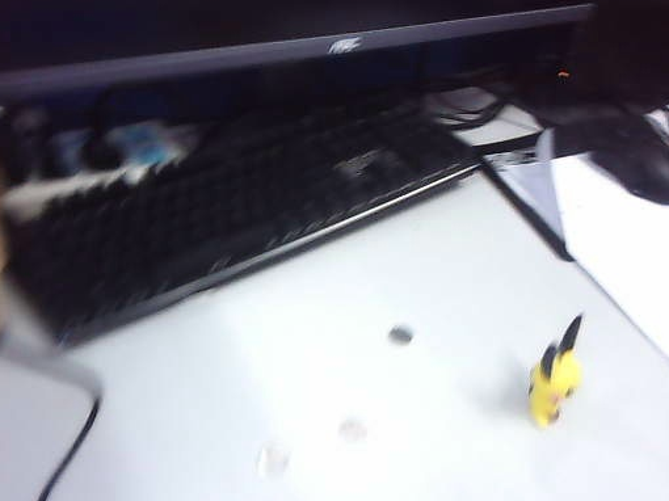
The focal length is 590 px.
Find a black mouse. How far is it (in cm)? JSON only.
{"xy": [643, 168], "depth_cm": 62.8}
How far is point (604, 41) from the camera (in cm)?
68.4
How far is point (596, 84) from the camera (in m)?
0.726
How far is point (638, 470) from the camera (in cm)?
39.4
